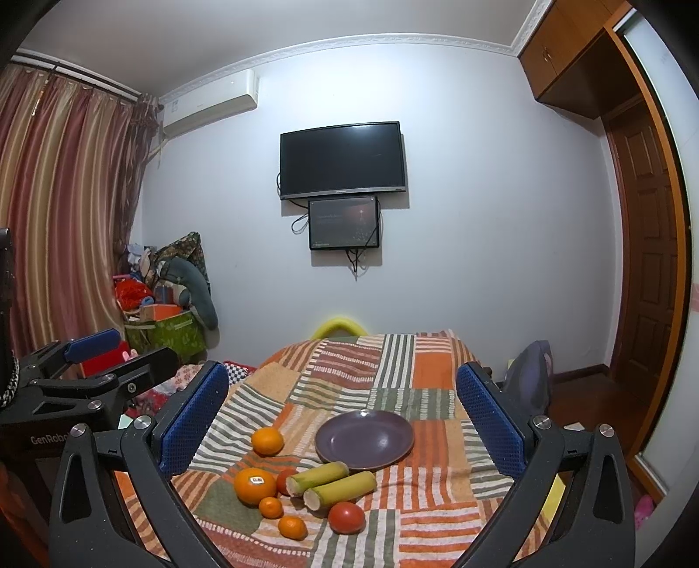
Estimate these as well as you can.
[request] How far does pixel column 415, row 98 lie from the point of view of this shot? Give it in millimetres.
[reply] 1355 millimetres
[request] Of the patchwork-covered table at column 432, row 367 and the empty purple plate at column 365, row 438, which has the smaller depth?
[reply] the empty purple plate
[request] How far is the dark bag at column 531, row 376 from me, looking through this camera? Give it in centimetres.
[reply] 119.4 centimetres
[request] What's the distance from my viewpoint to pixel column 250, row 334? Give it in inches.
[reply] 68.4 inches
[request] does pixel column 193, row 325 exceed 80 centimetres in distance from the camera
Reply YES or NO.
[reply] YES
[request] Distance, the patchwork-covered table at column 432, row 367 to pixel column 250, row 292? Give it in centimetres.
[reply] 130.5 centimetres
